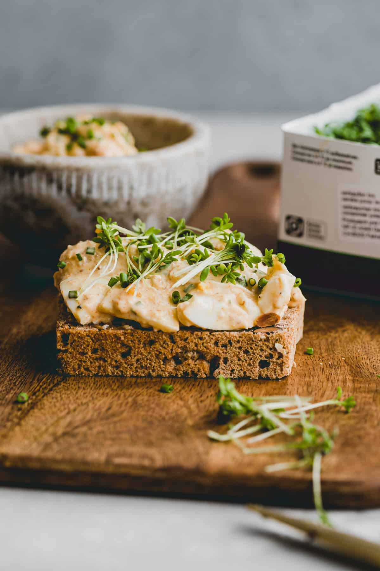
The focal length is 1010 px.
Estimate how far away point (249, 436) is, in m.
0.386
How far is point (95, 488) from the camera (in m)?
0.374
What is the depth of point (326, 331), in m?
0.473
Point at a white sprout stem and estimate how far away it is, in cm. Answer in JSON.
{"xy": [317, 481], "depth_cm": 36.2}
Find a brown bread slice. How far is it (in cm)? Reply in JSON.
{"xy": [178, 349], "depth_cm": 42.8}
